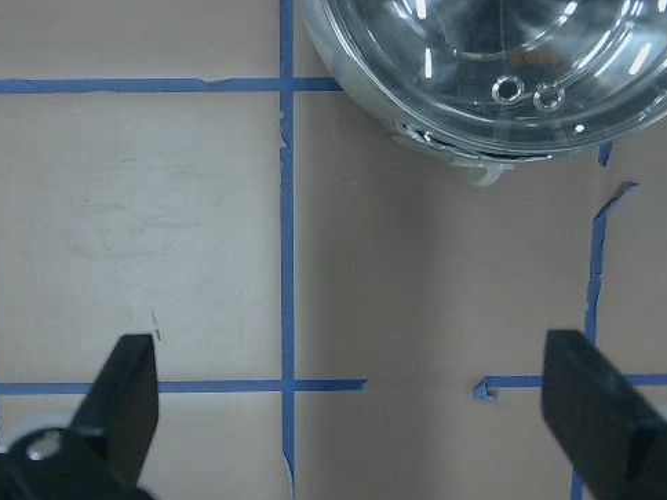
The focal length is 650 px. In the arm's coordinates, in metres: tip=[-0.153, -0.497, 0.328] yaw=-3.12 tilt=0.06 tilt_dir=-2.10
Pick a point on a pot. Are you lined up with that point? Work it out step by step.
Pot: at (516, 13)
Going straight down, the gripper lands at: (313, 178)
Gap right in the picture ≈ 0.127 m
Gap up in the picture ≈ 0.111 m
Picture right, in the arm's axes = (cos(yaw), sin(yaw)) = (cos(-3.12), sin(-3.12)) = (-1.000, -0.022)
Picture up, in the arm's axes = (-sin(yaw), cos(yaw)) = (0.022, -1.000)
Move = gap right × picture right + gap up × picture up = 0.127 × (-1.000, -0.022) + 0.111 × (0.022, -1.000) = (-0.125, -0.114) m
New position = tip + move = (-0.153, -0.497) + (-0.125, -0.114) = (-0.278, -0.611) m
Distance to move = √((-0.125)² + (-0.114)²) = 0.169 m
Lined up (within 0.02 m)? 0.169 ≥ 0.02, so no
